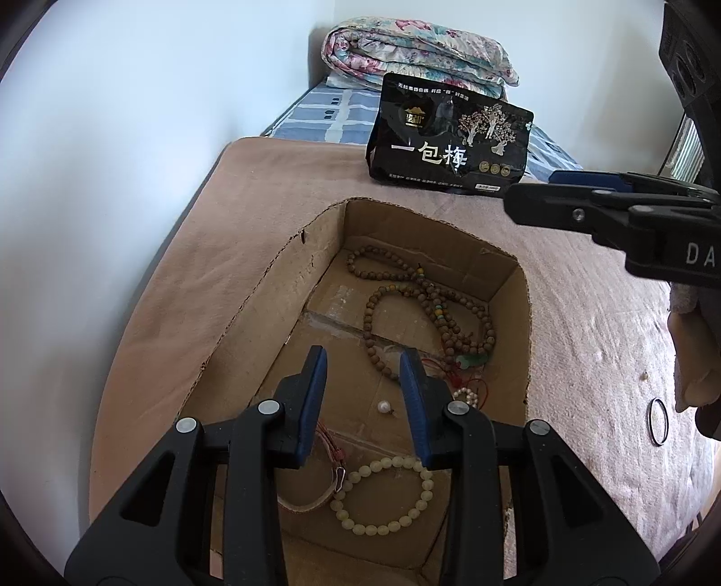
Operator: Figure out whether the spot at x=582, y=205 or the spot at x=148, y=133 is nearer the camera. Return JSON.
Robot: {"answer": "spot at x=582, y=205"}
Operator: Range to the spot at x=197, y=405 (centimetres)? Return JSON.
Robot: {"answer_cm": 11.8}
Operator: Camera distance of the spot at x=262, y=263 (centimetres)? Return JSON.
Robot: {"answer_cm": 25.2}
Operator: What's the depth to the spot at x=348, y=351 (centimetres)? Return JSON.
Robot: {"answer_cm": 20.2}
